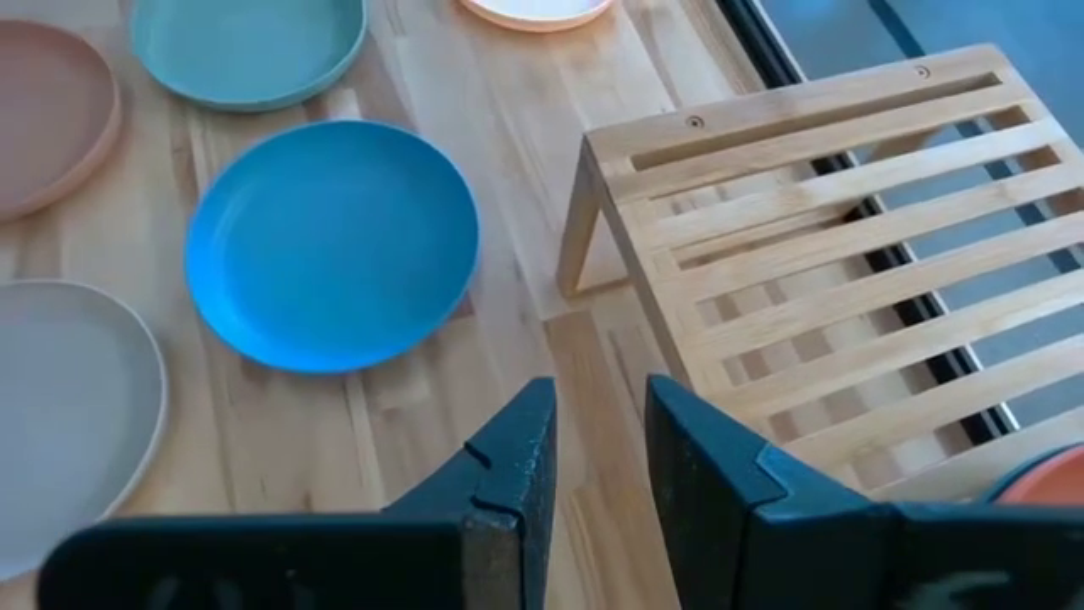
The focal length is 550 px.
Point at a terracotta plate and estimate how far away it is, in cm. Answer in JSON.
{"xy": [58, 83], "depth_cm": 43.7}
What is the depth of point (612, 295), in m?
0.419
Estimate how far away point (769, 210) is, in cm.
25.7
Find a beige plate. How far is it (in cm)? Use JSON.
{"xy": [80, 356], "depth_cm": 36.3}
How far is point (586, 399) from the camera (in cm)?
38.8
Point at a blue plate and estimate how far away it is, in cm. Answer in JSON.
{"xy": [332, 234], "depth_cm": 41.0}
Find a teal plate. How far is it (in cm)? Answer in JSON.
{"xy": [246, 56], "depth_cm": 46.9}
